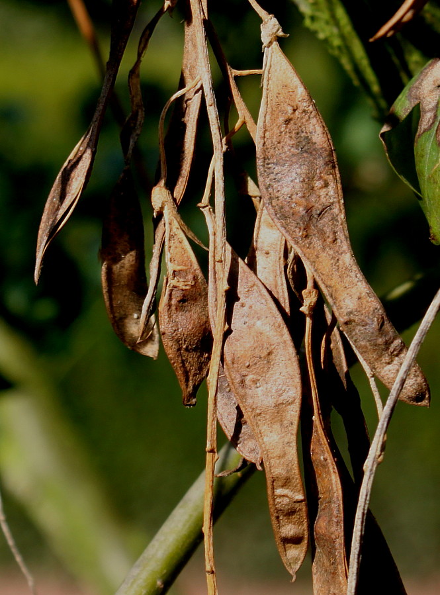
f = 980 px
(1) Estimate the camera's range to the curled seed pod at 320,218.
(a) 13.8 centimetres (b) 20.5 centimetres (c) 45.6 centimetres (d) 30.6 centimetres
Solution: (b)
(2) What's the range from the camera to the surface at 314,416?
(a) 6.1 centimetres (b) 20.8 centimetres (c) 11.2 centimetres (d) 3.3 centimetres
Solution: (b)
(3) Please determine how far apart the split seed pod at 268,400 and the curled seed pod at 320,218 are.
(a) 4.0 centimetres (b) 2.2 centimetres (c) 7.0 centimetres
Solution: (a)
